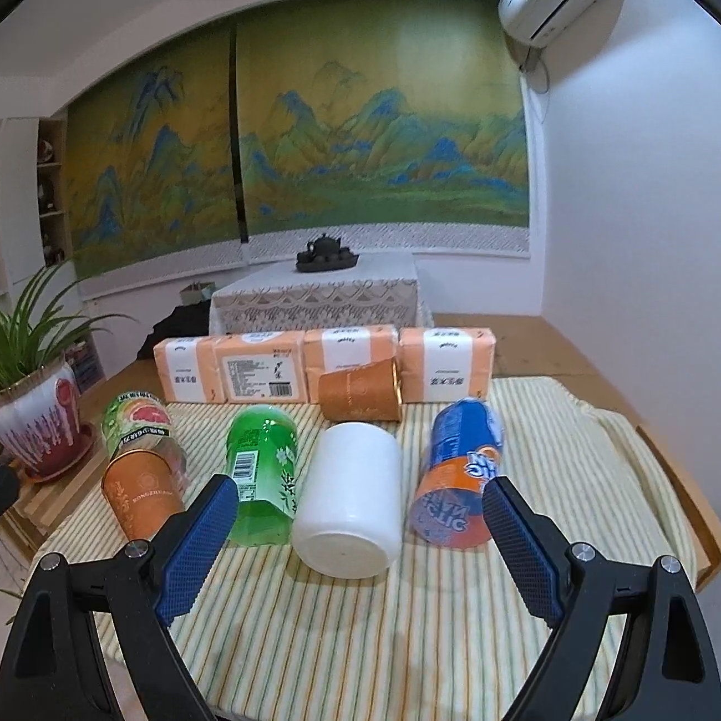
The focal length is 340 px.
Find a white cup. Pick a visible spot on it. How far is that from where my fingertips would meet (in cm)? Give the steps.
Where the fingertips would meet: at (361, 478), depth: about 12.9 cm
White cup: at (349, 517), depth: about 18.8 cm
Ahead = object depth - fingertip depth = 18.8 - 12.9 = 5.9 cm
Right of the fingertips: about -0.6 cm
Down from the fingertips: about 4.1 cm
Straight-line distance = sqrt(ahead^2 + right^2 + down^2) = sqrt(5.9^2 + (-0.6)^2 + 4.1^2) = 7.2 cm
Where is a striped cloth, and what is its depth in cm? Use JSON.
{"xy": [438, 636], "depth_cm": 16.9}
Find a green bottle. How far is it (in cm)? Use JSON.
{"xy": [263, 446], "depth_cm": 26.4}
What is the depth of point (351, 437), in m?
0.250
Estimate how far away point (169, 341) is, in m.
0.429
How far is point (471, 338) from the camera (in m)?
0.374
